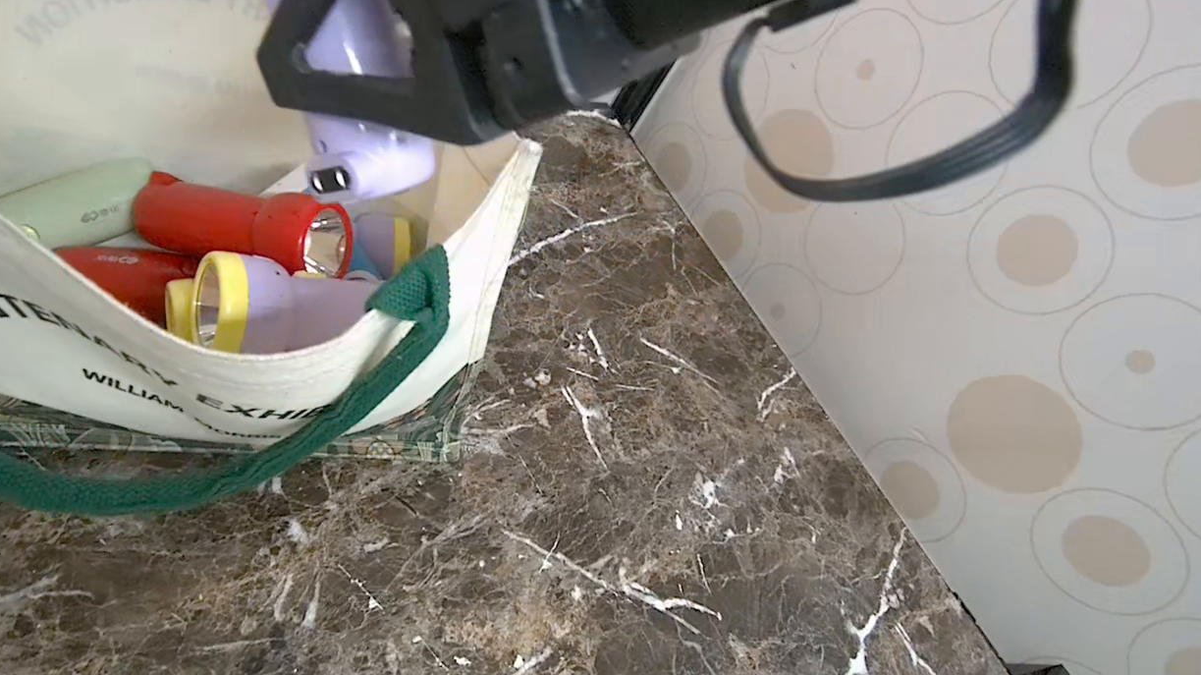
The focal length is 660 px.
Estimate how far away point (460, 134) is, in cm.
14.6
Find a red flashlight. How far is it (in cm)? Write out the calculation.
Pixel: (196, 219)
Endpoints: (132, 208), (353, 241)
Size in pixels = sqrt((353 - 132)**2 + (241 - 208)**2) = 223 px
Actual size ~ 12.6 cm
Depth = focal length * actual size / size in pixels = 660 * 12.6 / 223 = 37.3 cm
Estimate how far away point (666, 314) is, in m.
0.641
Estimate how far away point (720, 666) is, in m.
0.453
